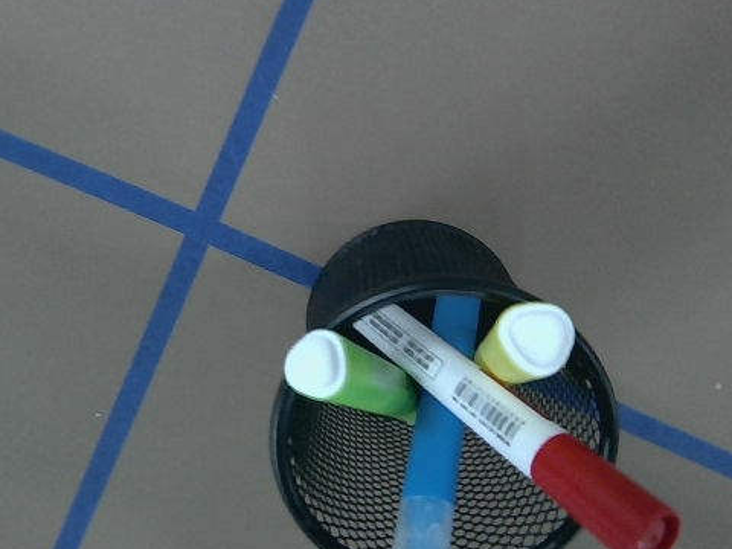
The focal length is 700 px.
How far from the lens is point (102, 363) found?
0.272 meters

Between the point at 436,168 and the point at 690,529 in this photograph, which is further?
the point at 690,529

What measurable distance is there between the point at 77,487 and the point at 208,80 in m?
0.173

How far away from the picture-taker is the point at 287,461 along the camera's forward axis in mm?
200

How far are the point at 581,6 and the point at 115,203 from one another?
180 mm

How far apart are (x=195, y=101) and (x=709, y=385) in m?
0.223

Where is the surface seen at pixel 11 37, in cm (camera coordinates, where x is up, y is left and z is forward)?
(8.3, 12.5, 23.8)

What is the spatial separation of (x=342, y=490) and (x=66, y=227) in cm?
13.9

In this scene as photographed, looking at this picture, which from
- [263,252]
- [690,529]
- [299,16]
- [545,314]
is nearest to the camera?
[545,314]

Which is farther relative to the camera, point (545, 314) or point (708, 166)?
point (708, 166)

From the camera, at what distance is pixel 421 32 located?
0.243 m

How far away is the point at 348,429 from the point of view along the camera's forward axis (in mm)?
230

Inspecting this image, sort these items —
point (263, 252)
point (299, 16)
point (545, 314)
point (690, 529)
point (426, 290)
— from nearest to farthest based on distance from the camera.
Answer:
point (545, 314)
point (426, 290)
point (299, 16)
point (263, 252)
point (690, 529)

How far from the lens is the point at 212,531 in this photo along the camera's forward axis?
0.293 metres

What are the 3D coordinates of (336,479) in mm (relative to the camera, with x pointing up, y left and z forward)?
(-64, 9, 222)

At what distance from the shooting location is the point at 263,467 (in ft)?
0.937

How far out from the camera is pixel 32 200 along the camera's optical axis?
25.4 centimetres

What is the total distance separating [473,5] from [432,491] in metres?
0.161

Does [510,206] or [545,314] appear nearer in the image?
[545,314]

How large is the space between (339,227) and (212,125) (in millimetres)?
59

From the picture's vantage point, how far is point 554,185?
0.258m

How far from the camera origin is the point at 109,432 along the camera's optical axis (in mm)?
279

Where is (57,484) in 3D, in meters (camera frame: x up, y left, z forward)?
(-0.086, 0.126, 0.285)
